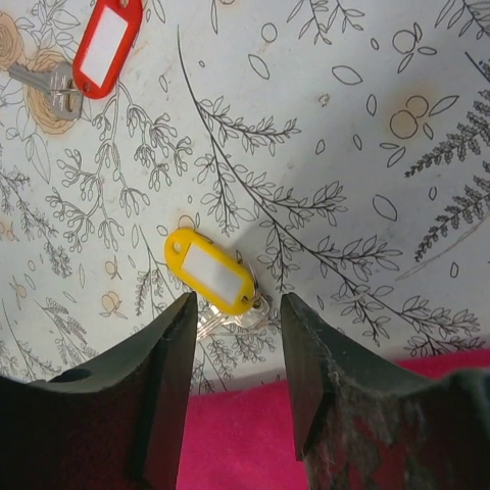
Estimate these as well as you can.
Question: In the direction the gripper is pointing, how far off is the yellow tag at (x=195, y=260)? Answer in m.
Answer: Approximately 0.025 m.

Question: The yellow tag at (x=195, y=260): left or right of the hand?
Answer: My answer: left.

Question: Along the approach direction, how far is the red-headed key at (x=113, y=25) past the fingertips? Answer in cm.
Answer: Something like 9.4 cm.

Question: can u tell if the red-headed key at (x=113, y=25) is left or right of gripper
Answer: Looks like left.

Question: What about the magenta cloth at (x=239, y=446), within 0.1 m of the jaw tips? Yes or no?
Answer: yes

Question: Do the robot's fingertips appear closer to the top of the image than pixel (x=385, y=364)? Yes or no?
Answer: Yes.

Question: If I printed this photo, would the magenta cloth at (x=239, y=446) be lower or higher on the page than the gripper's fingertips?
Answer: The magenta cloth at (x=239, y=446) is lower in the photo.

